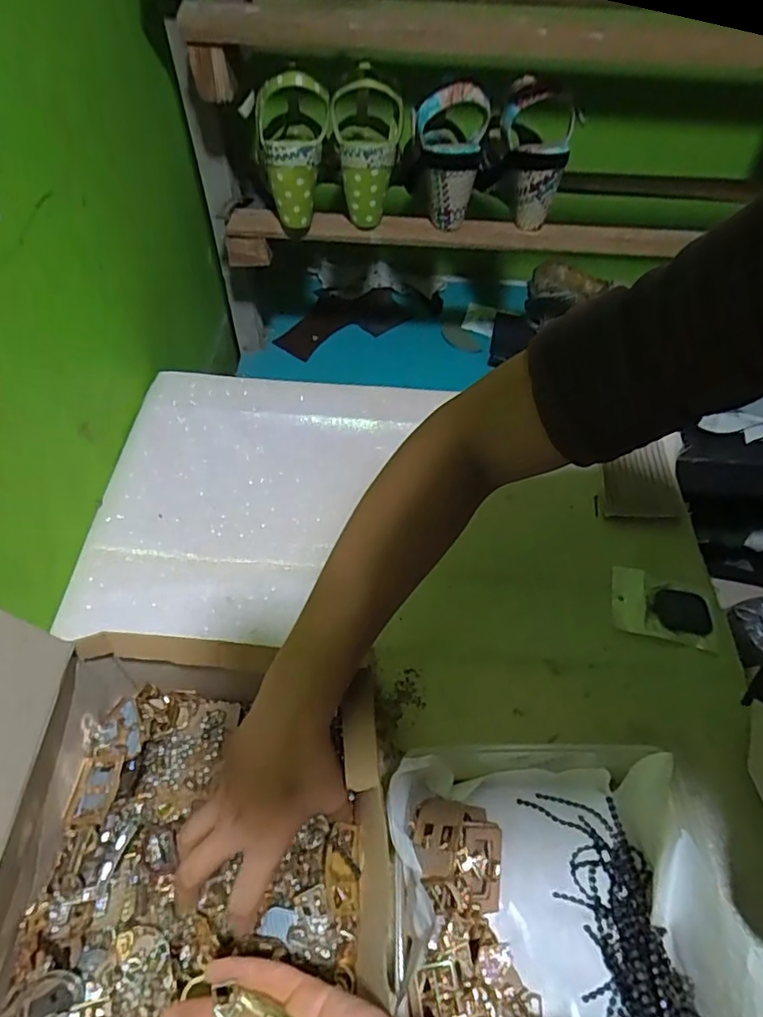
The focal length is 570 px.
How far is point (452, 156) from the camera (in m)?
0.607
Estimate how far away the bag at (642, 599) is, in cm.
53.3
